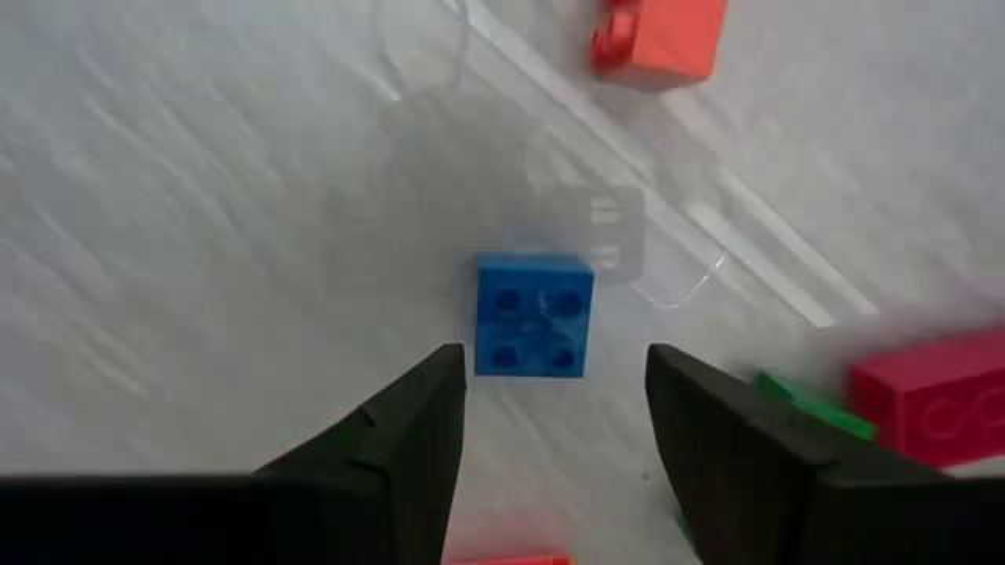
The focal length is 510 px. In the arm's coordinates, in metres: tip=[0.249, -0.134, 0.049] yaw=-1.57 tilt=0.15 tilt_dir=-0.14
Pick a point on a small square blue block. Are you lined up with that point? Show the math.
Small square blue block: at (534, 316)
Spot straight below the gripper: (537, 319)
Offset right in the image: about -0.001 m
Offset up in the image: about 0.001 m
Image right, in the arm's axes = (cos(yaw), sin(yaw)) = (cos(-1.57), sin(-1.57)) = (0.001, -1.000)
Image up, in the arm's axes = (-sin(yaw), cos(yaw)) = (1.000, 0.001)
Move = offset right * image right + offset up * image up = -0.001 * (0.001, -1.000) + 0.001 * (1.000, 0.001) = (0.001, 0.001) m
Goal = tip + move = (0.249, -0.134) + (0.001, 0.001) = (0.250, -0.133) m
Length of the move = sqrt(0.001^2 + 0.001^2) = 0.001 m
Lined up (within 0.02 m)? 0.001 < 0.02, so yes
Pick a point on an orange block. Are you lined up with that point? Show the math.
Orange block: at (661, 35)
Spot straight below the gripper: (537, 319)
Offset right in the image: about 0.027 m
Offset up in the image: about 0.073 m
Image right, in the arm's axes = (cos(yaw), sin(yaw)) = (cos(-1.57), sin(-1.57)) = (0.001, -1.000)
Image up, in the arm's axes = (-sin(yaw), cos(yaw)) = (1.000, 0.001)
Move = offset right * image right + offset up * image up = 0.027 * (0.001, -1.000) + 0.073 * (1.000, 0.001) = (0.073, -0.027) m
Goal = tip + move = (0.249, -0.134) + (0.073, -0.027) = (0.322, -0.161) m
Length of the move = sqrt(0.073^2 + (-0.027)^2) = 0.078 m
Lined up (within 0.02 m)? 0.078 >= 0.02, so no
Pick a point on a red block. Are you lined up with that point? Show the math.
Red block: at (942, 411)
Spot straight below the gripper: (537, 319)
Offset right in the image: about 0.125 m
Offset up in the image: about -0.030 m
Image right, in the arm's axes = (cos(yaw), sin(yaw)) = (cos(-1.57), sin(-1.57)) = (0.001, -1.000)
Image up, in the arm's axes = (-sin(yaw), cos(yaw)) = (1.000, 0.001)
Move = offset right * image right + offset up * image up = 0.125 * (0.001, -1.000) + (-0.030) * (1.000, 0.001) = (-0.030, -0.125) m
Goal = tip + move = (0.249, -0.134) + (-0.030, -0.125) = (0.219, -0.259) m
Length of the move = sqrt((-0.030)^2 + (-0.125)^2) = 0.129 m
Lined up (within 0.02 m)? 0.129 >= 0.02, so no
